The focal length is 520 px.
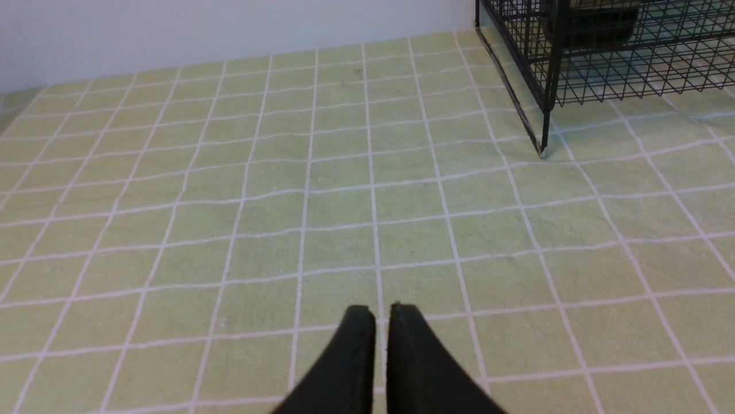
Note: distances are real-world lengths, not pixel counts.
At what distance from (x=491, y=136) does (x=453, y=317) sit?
17.6 cm

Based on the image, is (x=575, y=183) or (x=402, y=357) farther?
(x=575, y=183)

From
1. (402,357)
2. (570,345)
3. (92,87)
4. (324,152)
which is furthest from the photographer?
(92,87)

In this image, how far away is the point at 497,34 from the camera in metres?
0.525

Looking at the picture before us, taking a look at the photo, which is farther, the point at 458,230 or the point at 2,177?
the point at 2,177

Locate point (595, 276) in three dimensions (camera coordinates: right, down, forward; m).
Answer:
(0.128, 0.036, 0.295)

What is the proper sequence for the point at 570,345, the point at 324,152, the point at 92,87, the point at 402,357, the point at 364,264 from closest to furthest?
the point at 402,357 < the point at 570,345 < the point at 364,264 < the point at 324,152 < the point at 92,87

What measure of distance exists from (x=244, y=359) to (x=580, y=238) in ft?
0.681

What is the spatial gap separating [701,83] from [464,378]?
45.7 cm

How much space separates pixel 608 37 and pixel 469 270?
0.243 metres

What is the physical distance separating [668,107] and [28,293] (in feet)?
1.550

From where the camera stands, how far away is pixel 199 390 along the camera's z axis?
0.258 meters

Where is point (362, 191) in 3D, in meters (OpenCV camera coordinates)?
(-0.006, -0.016, 0.366)

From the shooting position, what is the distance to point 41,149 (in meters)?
0.441

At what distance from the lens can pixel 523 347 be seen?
264 millimetres

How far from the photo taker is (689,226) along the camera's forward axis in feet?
1.040

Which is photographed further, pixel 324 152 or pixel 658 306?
pixel 324 152

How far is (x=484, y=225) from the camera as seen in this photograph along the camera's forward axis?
0.332 meters

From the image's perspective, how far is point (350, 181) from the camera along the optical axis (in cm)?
37.5

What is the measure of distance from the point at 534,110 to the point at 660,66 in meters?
0.137

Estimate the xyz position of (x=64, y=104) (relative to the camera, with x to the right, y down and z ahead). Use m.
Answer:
(-0.292, -0.104, 0.499)

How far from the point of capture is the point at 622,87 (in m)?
0.435

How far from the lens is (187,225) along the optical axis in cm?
35.1
